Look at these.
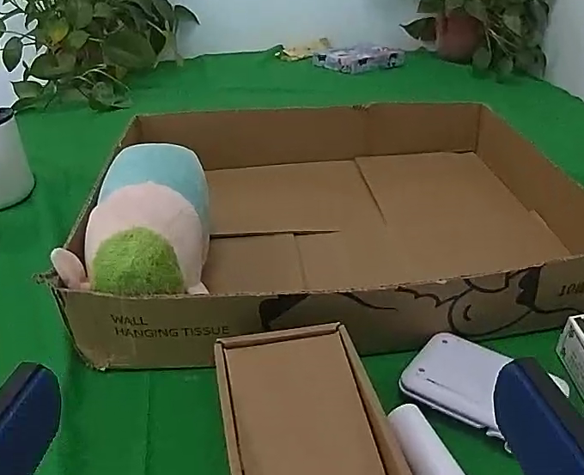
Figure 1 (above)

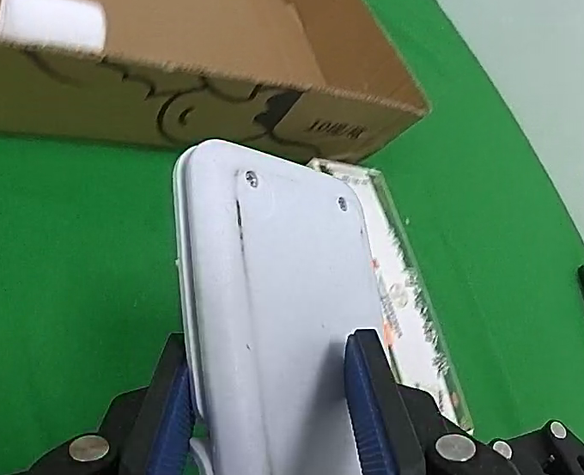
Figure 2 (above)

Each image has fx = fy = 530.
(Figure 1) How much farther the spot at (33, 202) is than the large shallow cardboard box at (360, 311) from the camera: 28.7 centimeters.
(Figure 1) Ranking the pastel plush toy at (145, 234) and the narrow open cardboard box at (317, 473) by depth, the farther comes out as the pastel plush toy.
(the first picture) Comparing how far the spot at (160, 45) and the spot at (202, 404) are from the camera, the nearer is the spot at (202, 404).
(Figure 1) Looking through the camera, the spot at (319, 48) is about 144.3 centimeters away.
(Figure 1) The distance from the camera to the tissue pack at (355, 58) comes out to 126.3 centimeters.
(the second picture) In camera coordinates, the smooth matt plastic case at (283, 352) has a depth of 12.1 centimeters.
